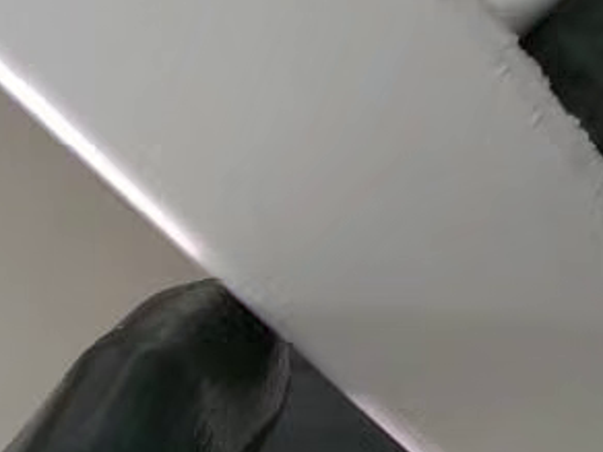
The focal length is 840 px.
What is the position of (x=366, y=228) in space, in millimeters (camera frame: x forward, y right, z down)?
(85, 7, 0)

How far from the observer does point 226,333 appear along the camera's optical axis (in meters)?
0.083

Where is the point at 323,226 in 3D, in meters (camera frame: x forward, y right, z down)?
(0.084, 0.002, 0.000)

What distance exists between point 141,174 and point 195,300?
0.014 meters

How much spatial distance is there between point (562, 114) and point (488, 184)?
1.1 cm

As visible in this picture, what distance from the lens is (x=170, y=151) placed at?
3.21 inches

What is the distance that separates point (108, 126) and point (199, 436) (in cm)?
2.9

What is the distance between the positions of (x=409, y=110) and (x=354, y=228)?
1.3 centimetres

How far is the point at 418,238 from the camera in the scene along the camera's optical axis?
8.6 centimetres

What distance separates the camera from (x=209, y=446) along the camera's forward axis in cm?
7.5

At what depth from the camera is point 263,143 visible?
8.2cm

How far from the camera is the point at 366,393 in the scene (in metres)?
0.092

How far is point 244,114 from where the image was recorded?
81 millimetres

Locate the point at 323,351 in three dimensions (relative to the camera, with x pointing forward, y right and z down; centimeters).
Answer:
(9.0, 0.2, 1.3)

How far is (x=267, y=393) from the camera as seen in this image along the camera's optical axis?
0.089 meters

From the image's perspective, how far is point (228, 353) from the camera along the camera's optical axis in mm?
82
